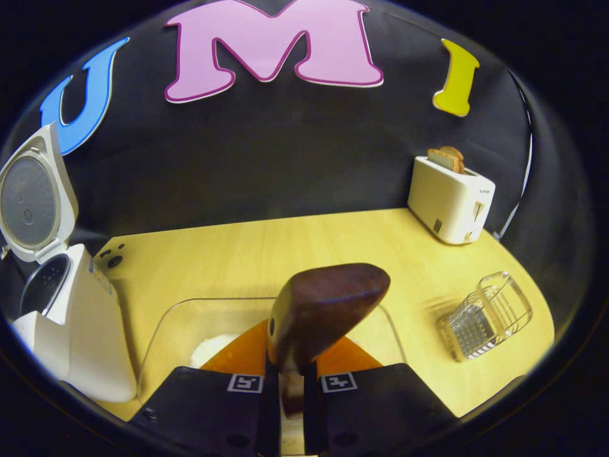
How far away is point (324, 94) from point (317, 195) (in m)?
0.24

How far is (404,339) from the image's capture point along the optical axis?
0.684 feet

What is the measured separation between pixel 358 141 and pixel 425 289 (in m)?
0.32

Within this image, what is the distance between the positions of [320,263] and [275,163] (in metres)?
0.22

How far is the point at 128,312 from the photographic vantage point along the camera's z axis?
8.81 inches

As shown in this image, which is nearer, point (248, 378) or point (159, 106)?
point (248, 378)

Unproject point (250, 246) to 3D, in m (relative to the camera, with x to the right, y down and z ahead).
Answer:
(-0.107, 0.041, 0.396)

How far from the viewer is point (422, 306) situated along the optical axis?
25.1 cm

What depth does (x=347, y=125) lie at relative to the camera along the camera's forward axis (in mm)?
324

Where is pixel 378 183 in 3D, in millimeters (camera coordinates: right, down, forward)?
(173, -117, 442)

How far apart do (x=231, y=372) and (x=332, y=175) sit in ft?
1.32

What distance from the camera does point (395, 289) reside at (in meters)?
0.29

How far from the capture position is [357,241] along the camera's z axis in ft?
1.30

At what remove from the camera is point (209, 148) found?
299 mm

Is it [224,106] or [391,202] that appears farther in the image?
[391,202]

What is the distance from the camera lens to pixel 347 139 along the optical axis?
1.142 feet

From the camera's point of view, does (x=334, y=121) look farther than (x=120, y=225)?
No

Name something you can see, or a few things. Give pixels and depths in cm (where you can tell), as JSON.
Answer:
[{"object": "clear dish", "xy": [175, 331]}, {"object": "wooden spoon", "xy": [323, 307], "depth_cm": 5.7}]
